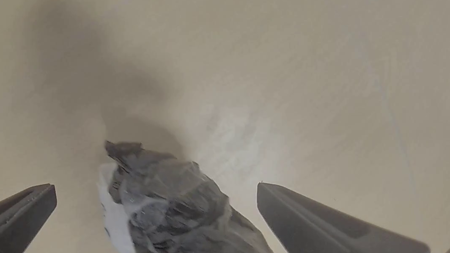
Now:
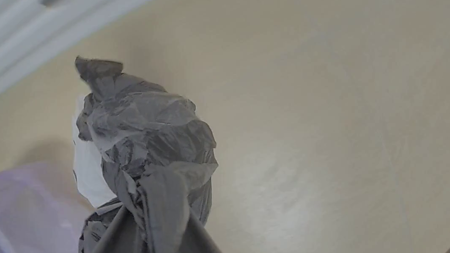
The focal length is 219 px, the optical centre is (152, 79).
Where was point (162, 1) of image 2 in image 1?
out of view
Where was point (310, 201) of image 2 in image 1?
[280, 161]
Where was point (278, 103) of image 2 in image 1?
[206, 20]
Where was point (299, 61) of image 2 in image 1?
out of view
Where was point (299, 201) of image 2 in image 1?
[265, 165]
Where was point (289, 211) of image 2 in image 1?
[253, 183]
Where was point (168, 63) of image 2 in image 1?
out of view
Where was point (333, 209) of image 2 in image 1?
[316, 166]
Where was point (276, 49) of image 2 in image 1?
out of view
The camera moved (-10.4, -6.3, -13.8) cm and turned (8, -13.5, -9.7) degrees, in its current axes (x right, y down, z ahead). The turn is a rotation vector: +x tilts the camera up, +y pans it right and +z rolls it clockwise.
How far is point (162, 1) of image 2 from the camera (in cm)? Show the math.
Same point in image 1: out of view, so can't triangulate
Depth: about 49.1 cm
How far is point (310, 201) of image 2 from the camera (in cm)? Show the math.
Same point in image 1: (280, 161)
Lens distortion: too large to triangulate
Depth: about 30.9 cm
